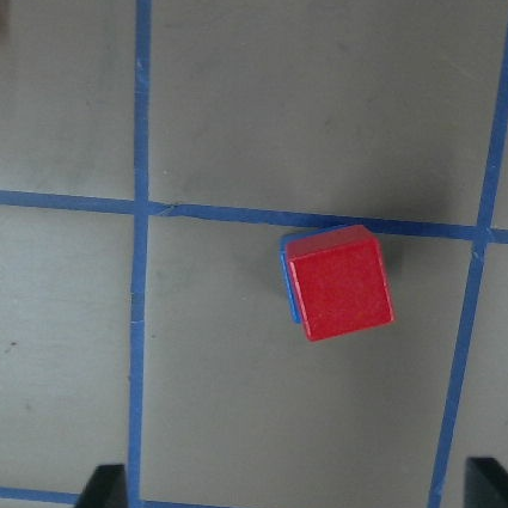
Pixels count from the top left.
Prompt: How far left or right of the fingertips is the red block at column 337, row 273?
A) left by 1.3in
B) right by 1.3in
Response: B

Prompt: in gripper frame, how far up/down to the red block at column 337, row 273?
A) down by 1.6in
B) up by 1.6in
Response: B

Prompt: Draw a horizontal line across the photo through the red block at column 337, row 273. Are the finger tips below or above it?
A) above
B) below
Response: B

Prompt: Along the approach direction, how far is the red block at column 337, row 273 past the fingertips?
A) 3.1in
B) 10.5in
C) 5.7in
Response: C

